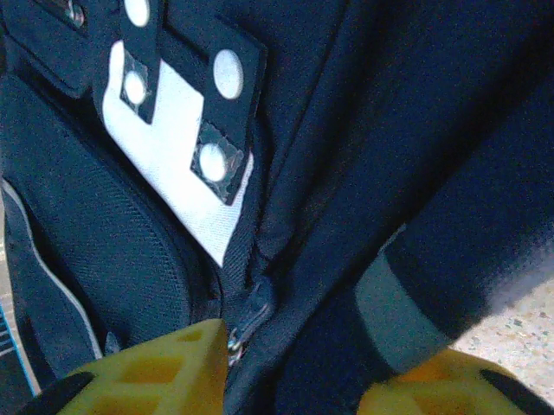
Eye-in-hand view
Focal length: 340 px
straight-line distance the surface at 417,350 to the surface at 28,386: 0.850 metres
nearer the camera, the surface at 9,325 or the surface at 376,333: the surface at 376,333
the surface at 216,385 z-depth: 0.081 metres
the surface at 396,375 camera range: 0.062 metres
camera-to-surface at 417,350 distance: 0.066 metres
the surface at 196,370 observed depth: 0.065 metres
the surface at 28,386 depth: 0.659 metres
